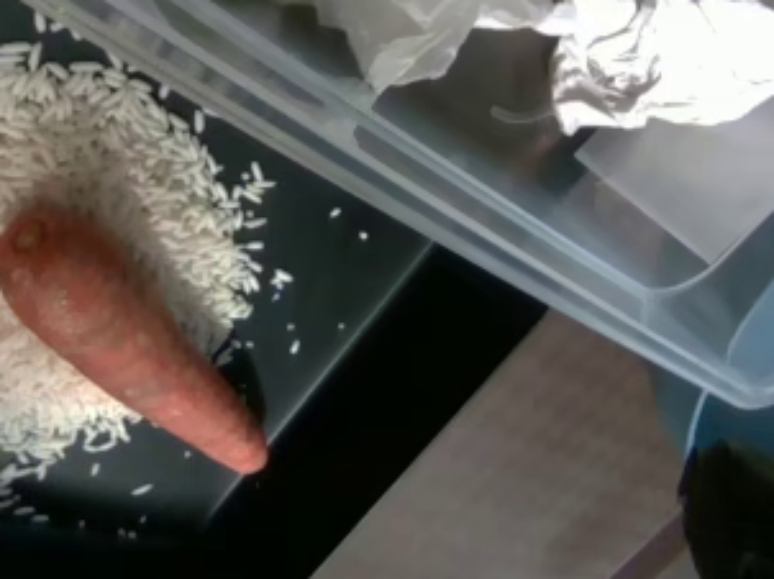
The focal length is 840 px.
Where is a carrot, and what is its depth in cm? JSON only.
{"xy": [129, 334], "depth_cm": 19.3}
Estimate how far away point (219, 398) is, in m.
0.23
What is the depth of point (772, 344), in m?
0.20
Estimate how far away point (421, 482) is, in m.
0.34
